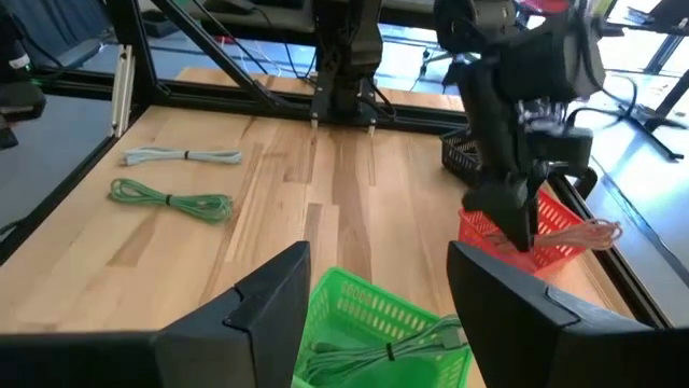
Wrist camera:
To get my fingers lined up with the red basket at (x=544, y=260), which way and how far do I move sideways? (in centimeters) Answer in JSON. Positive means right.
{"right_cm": 22.6}

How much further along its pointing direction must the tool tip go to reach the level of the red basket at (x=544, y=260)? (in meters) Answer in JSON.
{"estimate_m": 0.274}

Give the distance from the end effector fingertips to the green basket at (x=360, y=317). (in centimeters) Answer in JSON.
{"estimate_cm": 27.4}

